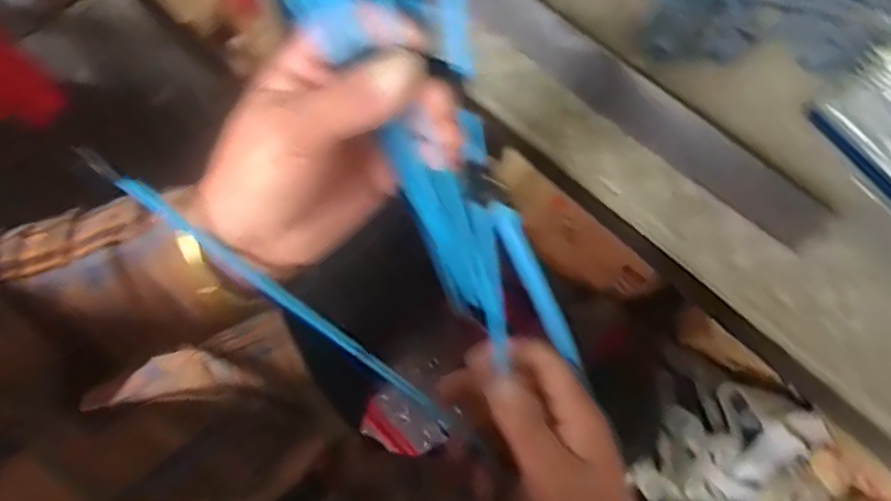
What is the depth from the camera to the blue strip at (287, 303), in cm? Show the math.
Edge pixels: (80, 146), (453, 425)
Physical size parallel to the image plane ≈ 21.2 cm
Size in pixels = sqrt((453 - 80)^2 + (425 - 146)^2) = 466 px
Focal length ≈ 630 px
Depth = focal length * physical size / size in pixels = 630 * 21.2 / 466 = 28.7 cm
